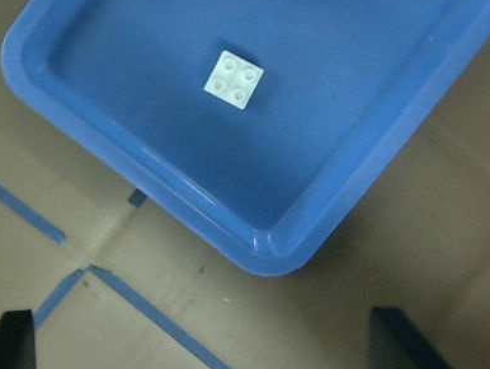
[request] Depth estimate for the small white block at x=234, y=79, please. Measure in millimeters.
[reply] approximately 417 millimeters
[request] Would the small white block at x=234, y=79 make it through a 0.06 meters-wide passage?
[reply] yes
